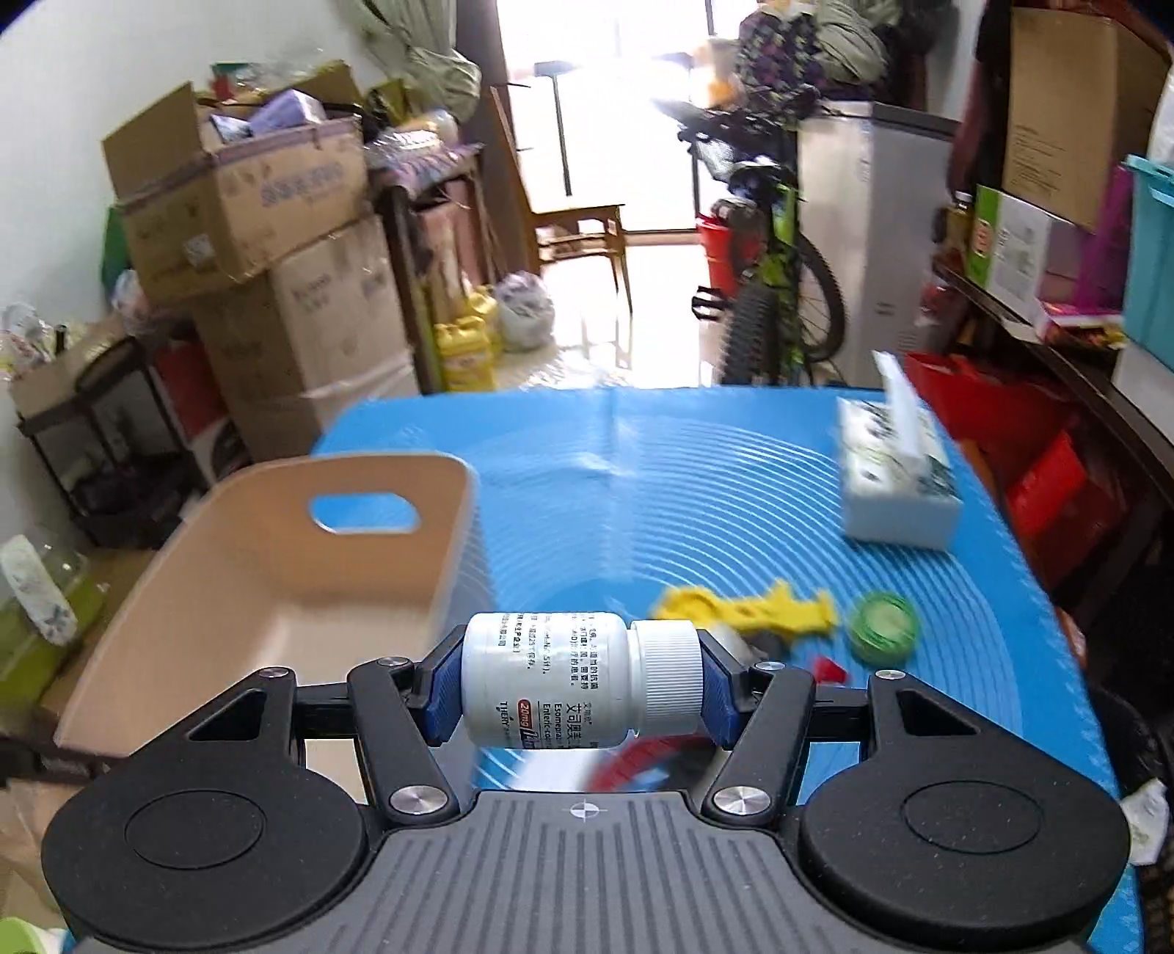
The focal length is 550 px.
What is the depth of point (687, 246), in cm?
274.7
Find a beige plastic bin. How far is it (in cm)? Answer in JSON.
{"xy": [250, 588], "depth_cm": 34.7}
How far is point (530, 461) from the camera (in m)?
0.50
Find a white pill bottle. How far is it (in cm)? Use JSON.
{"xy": [544, 680], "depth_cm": 11.1}
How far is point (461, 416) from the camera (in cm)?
58.2
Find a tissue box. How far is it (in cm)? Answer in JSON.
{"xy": [890, 505], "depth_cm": 35.3}
